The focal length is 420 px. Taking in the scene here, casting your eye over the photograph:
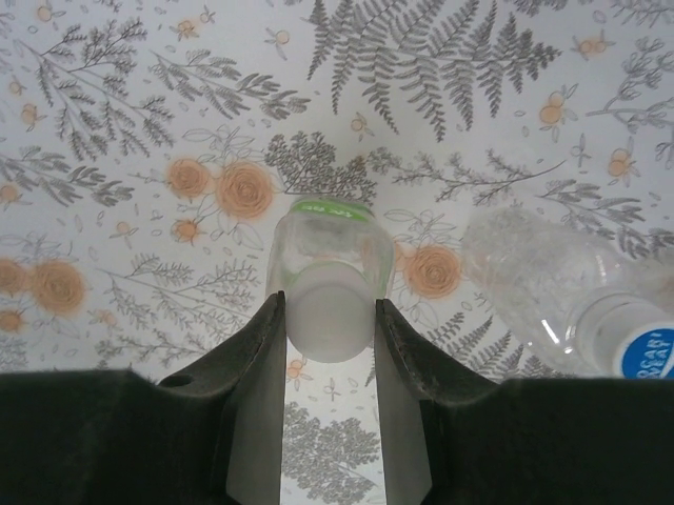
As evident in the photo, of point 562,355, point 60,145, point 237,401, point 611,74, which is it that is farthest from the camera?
point 60,145

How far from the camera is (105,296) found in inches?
12.72

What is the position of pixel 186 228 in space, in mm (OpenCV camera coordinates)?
(-112, -16, 304)

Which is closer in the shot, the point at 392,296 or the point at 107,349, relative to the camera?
the point at 392,296

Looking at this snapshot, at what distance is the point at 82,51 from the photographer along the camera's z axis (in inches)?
10.94

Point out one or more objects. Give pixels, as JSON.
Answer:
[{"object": "clear bottle", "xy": [331, 244]}]

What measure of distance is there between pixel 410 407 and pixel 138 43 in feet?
0.97

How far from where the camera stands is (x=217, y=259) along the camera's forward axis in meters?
0.31

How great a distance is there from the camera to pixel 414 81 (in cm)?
26.8

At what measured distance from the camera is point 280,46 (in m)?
0.27

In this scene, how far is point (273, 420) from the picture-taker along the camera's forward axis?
0.358 ft

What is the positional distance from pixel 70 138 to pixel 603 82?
36.3 cm

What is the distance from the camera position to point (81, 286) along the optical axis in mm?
323

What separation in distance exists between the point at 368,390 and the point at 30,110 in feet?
1.06

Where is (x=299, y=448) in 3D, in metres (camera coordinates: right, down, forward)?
(-0.033, 0.166, 0.346)

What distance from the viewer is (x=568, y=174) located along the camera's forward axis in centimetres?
27.6

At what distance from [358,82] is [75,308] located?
0.914 ft

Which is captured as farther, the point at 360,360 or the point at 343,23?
the point at 360,360
